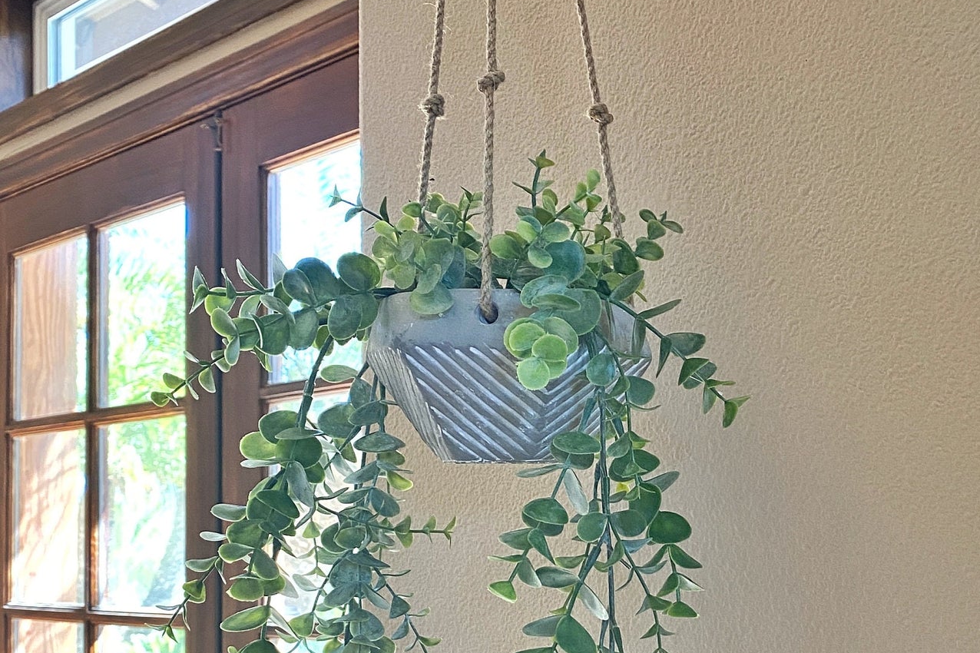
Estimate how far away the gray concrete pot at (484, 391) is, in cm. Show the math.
Endpoints: (366, 359), (586, 359)
True span ≈ 13.2 cm
Apparent span = 586 − 366 = 220 px
Focal length ≈ 1220 px
Distance = focal length × true span ÷ apparent span = 1220 × 13.2 ÷ 220 = 73.2 cm
